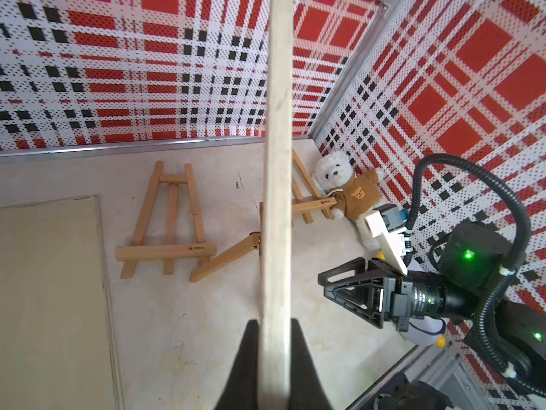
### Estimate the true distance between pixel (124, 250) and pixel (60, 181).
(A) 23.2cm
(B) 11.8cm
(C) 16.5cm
(A)

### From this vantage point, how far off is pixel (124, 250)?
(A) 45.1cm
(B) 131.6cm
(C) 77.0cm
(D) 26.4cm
(A)

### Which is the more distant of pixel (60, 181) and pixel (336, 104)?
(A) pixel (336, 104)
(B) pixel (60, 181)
(A)

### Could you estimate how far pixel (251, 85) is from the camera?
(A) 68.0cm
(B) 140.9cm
(A)

